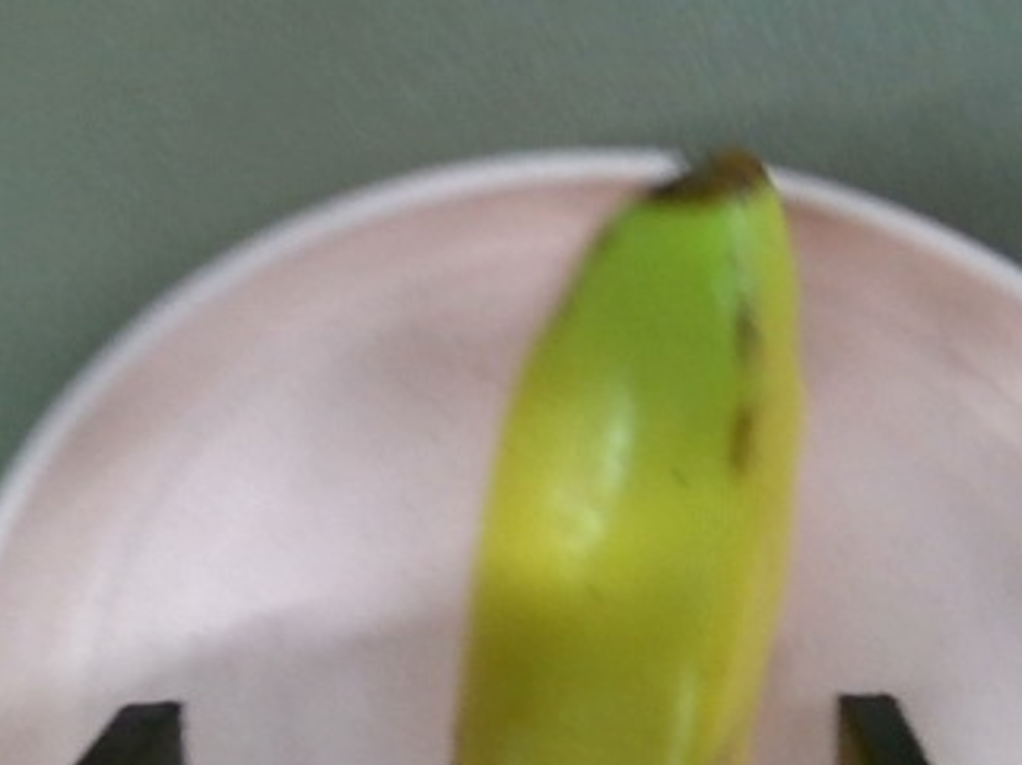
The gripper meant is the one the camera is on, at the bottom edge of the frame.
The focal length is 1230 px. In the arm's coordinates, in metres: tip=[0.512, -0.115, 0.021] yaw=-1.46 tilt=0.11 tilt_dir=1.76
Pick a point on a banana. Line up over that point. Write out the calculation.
Banana: pixel (636, 595)
Going straight down, the gripper lands at: (510, 731)
Offset right in the picture ≈ 0.018 m
Offset up in the picture ≈ 0.025 m
Picture right, in the arm's axes = (cos(yaw), sin(yaw)) = (cos(-1.46), sin(-1.46)) = (0.111, -0.994)
Picture up, in the arm's axes = (-sin(yaw), cos(yaw)) = (0.994, 0.111)
Move = offset right × picture right + offset up × picture up = 0.018 × (0.111, -0.994) + 0.025 × (0.994, 0.111) = (0.027, -0.015) m
Target = tip + move = (0.512, -0.115) + (0.027, -0.015) = (0.539, -0.130) m
Length of the move = √(0.027² + (-0.015)²) = 0.031 m
Already lined up (within 0.02 m)? 0.031 ≥ 0.02, so no
